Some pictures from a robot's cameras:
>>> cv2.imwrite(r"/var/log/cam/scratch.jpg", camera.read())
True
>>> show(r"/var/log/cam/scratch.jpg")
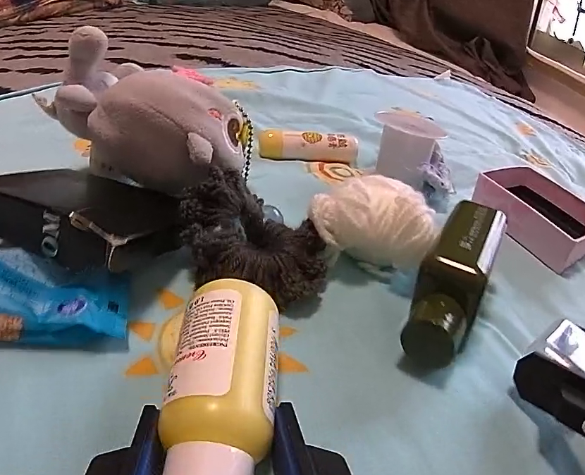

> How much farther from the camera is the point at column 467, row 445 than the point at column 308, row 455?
4.0 cm
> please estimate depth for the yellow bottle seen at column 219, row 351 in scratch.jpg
10.7 cm
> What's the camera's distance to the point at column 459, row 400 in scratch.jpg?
14.2 cm
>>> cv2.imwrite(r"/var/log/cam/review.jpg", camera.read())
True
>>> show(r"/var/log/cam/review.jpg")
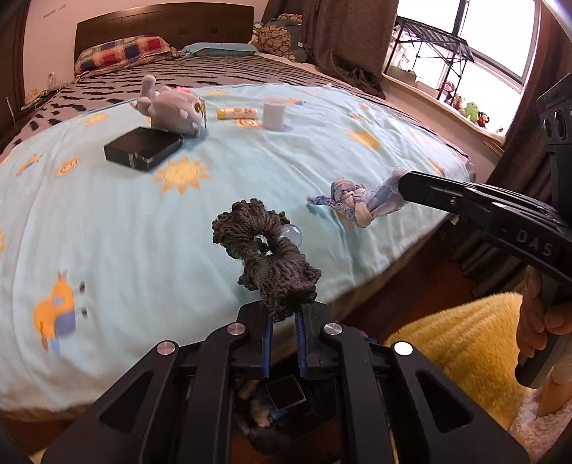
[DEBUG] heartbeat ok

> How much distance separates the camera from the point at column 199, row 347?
7.1 cm
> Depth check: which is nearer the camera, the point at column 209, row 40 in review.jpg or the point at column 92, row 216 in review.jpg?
The point at column 92, row 216 in review.jpg
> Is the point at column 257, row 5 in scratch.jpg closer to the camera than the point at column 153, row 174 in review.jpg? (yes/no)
No
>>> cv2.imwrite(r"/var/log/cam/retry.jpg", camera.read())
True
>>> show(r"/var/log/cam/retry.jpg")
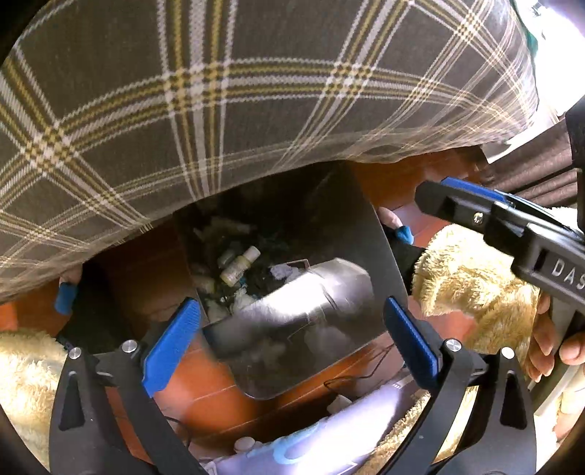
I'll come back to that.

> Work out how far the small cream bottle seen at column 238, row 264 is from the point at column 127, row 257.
21.1 cm
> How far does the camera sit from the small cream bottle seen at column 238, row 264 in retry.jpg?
35.2 cm
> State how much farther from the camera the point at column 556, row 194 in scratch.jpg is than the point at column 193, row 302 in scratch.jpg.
14.7 cm
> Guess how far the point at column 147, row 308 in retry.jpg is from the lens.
32.1 cm
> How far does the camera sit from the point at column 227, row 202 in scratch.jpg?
17.4 cm
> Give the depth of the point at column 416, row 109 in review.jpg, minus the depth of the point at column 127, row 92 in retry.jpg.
94.2 cm
